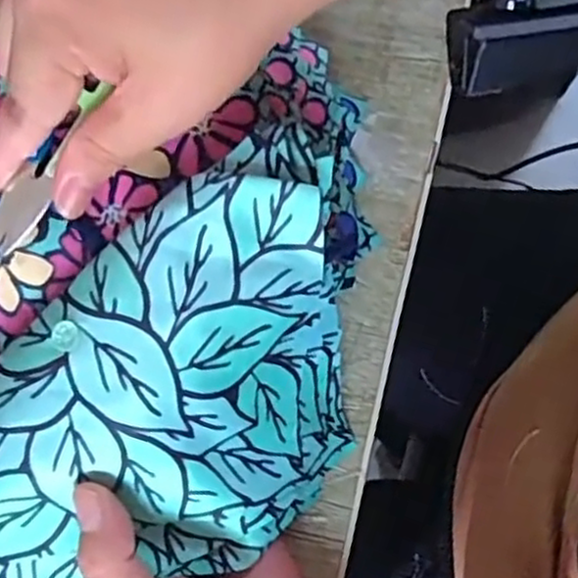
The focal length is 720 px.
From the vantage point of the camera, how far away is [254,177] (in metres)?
0.244

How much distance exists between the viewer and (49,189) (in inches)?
10.09

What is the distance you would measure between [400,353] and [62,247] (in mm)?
289

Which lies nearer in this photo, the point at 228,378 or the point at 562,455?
the point at 228,378

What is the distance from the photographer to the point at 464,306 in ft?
1.578

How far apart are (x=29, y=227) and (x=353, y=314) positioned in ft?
0.496

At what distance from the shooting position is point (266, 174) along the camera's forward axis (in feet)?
0.807

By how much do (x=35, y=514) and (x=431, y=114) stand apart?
26.3 cm

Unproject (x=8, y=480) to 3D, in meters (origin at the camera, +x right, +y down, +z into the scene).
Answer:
(-0.094, 0.064, 0.233)

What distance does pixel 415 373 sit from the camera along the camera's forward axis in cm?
49.2

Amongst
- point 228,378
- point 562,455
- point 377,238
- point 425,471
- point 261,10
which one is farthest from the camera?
point 425,471

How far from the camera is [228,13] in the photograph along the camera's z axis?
0.220 meters

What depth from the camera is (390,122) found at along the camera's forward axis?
37.2 cm

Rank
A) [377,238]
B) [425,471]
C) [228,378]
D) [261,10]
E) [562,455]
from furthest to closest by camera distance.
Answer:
[425,471] > [377,238] > [562,455] > [228,378] > [261,10]

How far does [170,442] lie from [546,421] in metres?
0.179

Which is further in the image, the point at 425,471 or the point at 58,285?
the point at 425,471

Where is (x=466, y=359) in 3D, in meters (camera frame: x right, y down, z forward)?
(0.118, 0.048, 0.480)

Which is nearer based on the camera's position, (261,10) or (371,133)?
(261,10)

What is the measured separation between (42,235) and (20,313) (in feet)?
0.097

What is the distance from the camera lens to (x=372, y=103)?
375 mm

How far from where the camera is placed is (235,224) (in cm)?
24.6

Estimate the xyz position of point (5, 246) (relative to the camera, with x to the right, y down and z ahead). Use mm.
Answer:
(-104, -15, 264)

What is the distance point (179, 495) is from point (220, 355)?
0.054m
